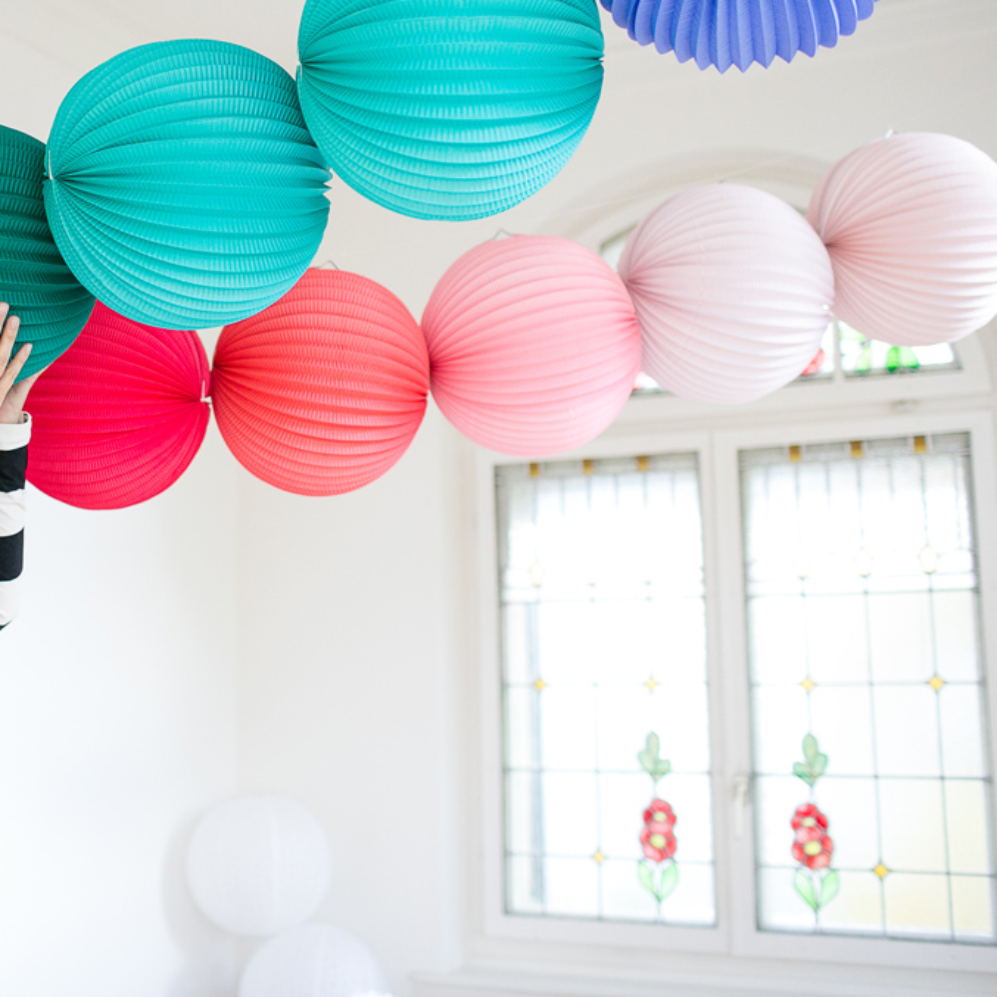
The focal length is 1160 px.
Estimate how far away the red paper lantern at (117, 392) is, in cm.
171.0
